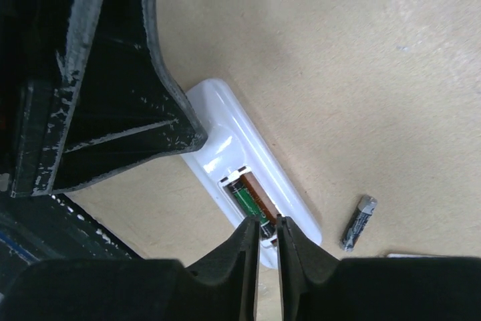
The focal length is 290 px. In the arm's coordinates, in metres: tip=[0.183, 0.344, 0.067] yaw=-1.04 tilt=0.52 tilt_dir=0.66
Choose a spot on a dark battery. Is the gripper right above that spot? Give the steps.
Dark battery: at (362, 214)
Spot straight below the gripper: (273, 189)
Error right in the image: about 0.060 m
Error up in the image: about -0.021 m
Image right, in the arm's axes = (cos(yaw), sin(yaw)) = (cos(-1.04), sin(-1.04)) = (0.506, -0.862)
Image up, in the arm's axes = (-sin(yaw), cos(yaw)) = (0.862, 0.506)
Move = error right * image right + error up * image up = 0.060 * (0.506, -0.862) + (-0.021) * (0.862, 0.506) = (0.012, -0.062) m
Goal = tip + move = (0.183, 0.344) + (0.012, -0.062) = (0.195, 0.282) m
Distance to move = sqrt(0.012^2 + (-0.062)^2) = 0.063 m
Lined up (within 0.02 m)? 0.063 >= 0.02, so no
